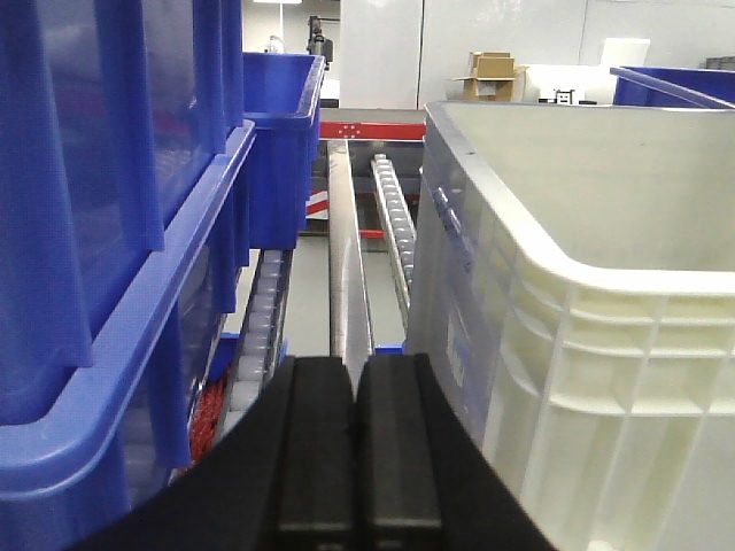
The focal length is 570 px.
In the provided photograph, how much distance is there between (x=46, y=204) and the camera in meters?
0.18

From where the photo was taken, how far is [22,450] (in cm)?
17.9

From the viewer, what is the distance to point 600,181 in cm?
45.2

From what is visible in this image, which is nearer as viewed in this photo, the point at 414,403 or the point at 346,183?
the point at 414,403

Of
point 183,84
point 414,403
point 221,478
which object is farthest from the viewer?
point 183,84

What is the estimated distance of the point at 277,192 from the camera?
2.134ft

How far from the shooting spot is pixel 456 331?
32.3 cm

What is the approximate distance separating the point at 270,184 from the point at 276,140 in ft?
0.17

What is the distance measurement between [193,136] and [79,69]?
0.600 feet

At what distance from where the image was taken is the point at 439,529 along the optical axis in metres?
0.07

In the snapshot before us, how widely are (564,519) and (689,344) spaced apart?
96 mm

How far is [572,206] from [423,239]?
0.13 meters

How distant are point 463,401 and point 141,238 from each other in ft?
0.64

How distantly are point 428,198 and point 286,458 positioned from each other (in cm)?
33.3

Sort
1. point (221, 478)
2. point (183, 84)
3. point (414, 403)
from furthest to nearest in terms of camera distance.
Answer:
point (183, 84) → point (414, 403) → point (221, 478)

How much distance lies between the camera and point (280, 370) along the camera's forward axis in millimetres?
110

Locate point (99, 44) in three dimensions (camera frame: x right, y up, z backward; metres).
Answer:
(-0.102, 0.083, -0.231)

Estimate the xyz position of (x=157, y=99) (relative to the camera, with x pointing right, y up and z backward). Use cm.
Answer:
(-10.5, 8.2, -30.9)

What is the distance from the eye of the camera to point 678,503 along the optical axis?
0.742 ft

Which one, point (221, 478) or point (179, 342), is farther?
point (179, 342)

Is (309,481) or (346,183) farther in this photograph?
(346,183)

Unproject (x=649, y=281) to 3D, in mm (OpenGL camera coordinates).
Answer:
(93, -10, -179)

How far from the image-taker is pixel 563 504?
0.23m
